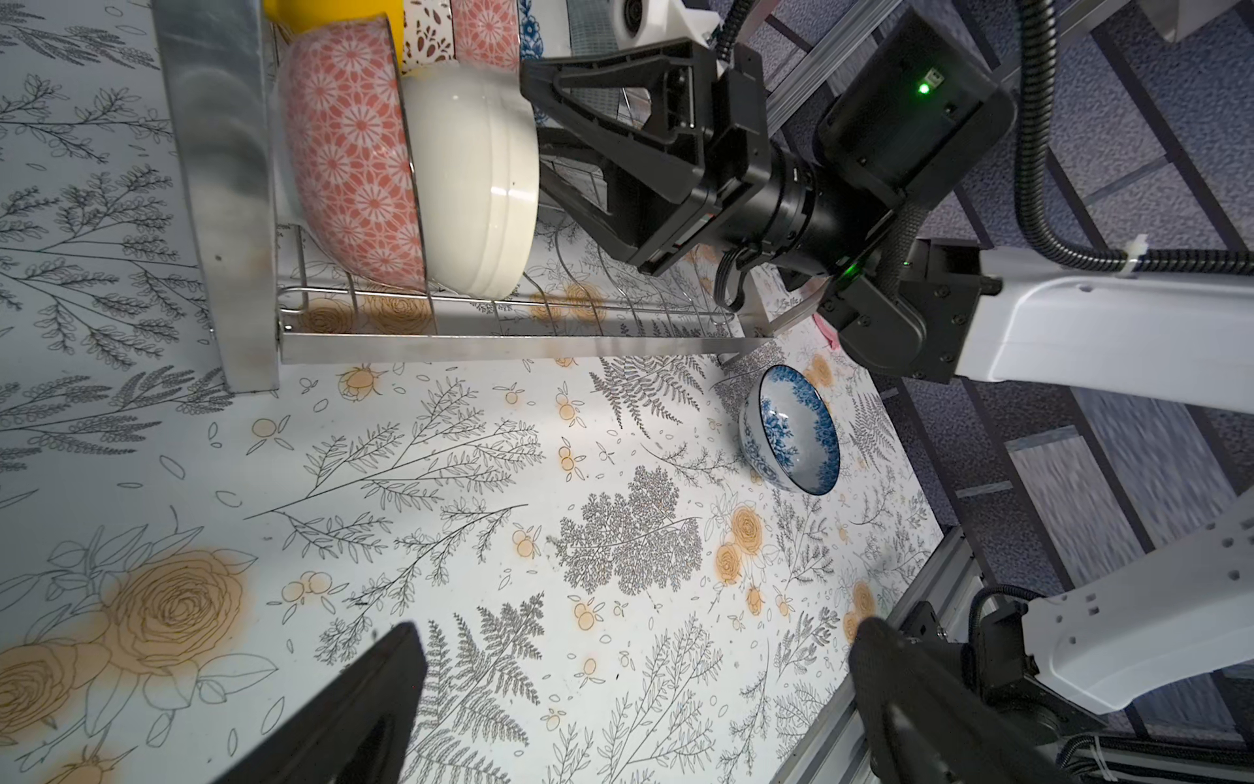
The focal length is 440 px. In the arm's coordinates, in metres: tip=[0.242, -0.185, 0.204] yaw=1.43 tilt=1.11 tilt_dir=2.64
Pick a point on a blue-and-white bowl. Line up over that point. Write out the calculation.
Blue-and-white bowl: pixel (790, 445)
Spot straight below the gripper: (424, 651)
Error right in the picture ≈ 0.313 m
Error up in the picture ≈ 0.177 m
Picture right, in the arm's axes = (cos(yaw), sin(yaw)) = (cos(1.43), sin(1.43)) = (0.140, 0.990)
Picture up, in the arm's axes = (-sin(yaw), cos(yaw)) = (-0.990, 0.140)
Move = error right × picture right + error up × picture up = 0.313 × (0.140, 0.990) + 0.177 × (-0.990, 0.140) = (-0.131, 0.335) m
New position = tip + move = (0.242, -0.185) + (-0.131, 0.335) = (0.111, 0.150) m
Distance to move = √((-0.131)² + 0.335²) = 0.360 m
Lined up already (within 0.02 m)? 0.360 ≥ 0.02, so no
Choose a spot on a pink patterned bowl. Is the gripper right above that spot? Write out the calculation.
Pink patterned bowl: pixel (346, 129)
Spot straight below the gripper: (424, 651)
Error right in the picture ≈ -0.094 m
Error up in the picture ≈ 0.160 m
Picture right, in the arm's axes = (cos(yaw), sin(yaw)) = (cos(1.43), sin(1.43)) = (0.140, 0.990)
Picture up, in the arm's axes = (-sin(yaw), cos(yaw)) = (-0.990, 0.140)
Move = error right × picture right + error up × picture up = -0.094 × (0.140, 0.990) + 0.160 × (-0.990, 0.140) = (-0.172, -0.071) m
New position = tip + move = (0.242, -0.185) + (-0.172, -0.071) = (0.070, -0.256) m
Distance to move = √((-0.172)² + (-0.071)²) = 0.186 m
Lined up (within 0.02 m)? 0.186 ≥ 0.02, so no
